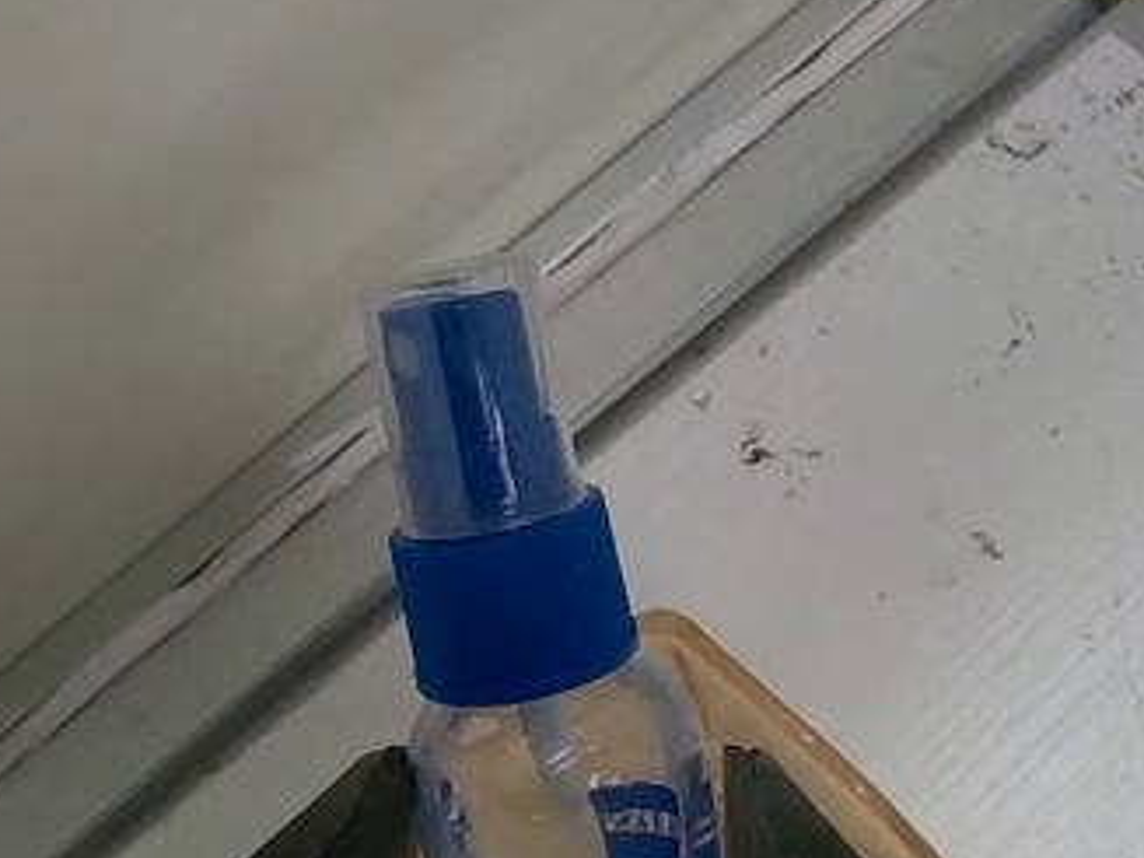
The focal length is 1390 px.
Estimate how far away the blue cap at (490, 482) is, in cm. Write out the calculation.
Actual size ≈ 1.8 cm
Edge pixels: (398, 502), (576, 465)
Size in pixels = √((576 − 398)² + (502 − 465)²) = 182 px
Distance from the camera = focal length × actual size ÷ size in pixels = 1390 × 1.8 ÷ 182 = 13.7 cm
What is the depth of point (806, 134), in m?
0.291
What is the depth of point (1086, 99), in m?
0.271
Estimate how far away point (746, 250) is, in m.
0.281
